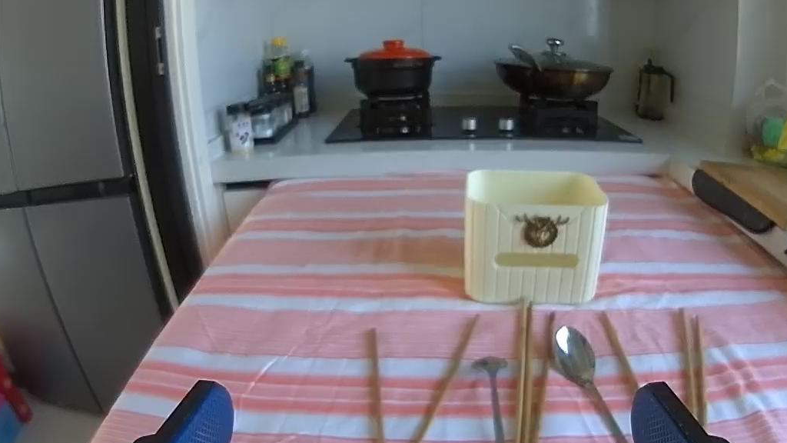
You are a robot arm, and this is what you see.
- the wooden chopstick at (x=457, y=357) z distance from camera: 468 millimeters
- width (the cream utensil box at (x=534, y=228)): 157 millimeters
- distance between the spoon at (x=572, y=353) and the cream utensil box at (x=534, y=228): 142 millimeters
